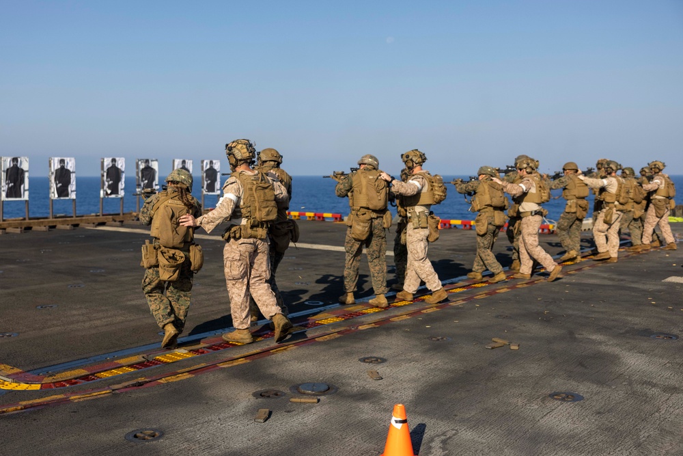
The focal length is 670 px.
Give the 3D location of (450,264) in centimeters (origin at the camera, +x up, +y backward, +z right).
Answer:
(-86, -1588, 260)

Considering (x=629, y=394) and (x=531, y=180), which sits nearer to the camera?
(x=629, y=394)

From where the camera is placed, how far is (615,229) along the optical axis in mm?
16734

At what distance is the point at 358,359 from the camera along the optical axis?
24.6ft

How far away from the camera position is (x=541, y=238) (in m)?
22.1

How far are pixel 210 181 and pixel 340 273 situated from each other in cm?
2184

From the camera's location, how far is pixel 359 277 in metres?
14.1

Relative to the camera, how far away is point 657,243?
20.0 metres

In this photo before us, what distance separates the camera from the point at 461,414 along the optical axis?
5.81 meters

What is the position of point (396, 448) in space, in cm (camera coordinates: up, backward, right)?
(-153, -463, 38)

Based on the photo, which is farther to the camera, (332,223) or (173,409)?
(332,223)

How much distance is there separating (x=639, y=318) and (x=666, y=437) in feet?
15.9

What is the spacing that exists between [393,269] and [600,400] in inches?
362

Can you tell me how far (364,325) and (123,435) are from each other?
14.6 feet

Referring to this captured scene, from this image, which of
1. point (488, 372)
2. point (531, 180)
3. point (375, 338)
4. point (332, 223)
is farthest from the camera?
point (332, 223)

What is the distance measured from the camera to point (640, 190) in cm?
1833

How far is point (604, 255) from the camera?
16.3 meters

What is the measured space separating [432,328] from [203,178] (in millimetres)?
25417

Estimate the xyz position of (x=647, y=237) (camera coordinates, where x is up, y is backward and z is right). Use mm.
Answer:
(-278, -19375, 8911)

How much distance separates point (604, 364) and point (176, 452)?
15.7 ft

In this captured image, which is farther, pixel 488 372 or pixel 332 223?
pixel 332 223

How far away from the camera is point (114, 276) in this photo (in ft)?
44.4

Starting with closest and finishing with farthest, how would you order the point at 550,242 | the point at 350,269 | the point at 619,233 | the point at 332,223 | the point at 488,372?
1. the point at 488,372
2. the point at 350,269
3. the point at 619,233
4. the point at 550,242
5. the point at 332,223
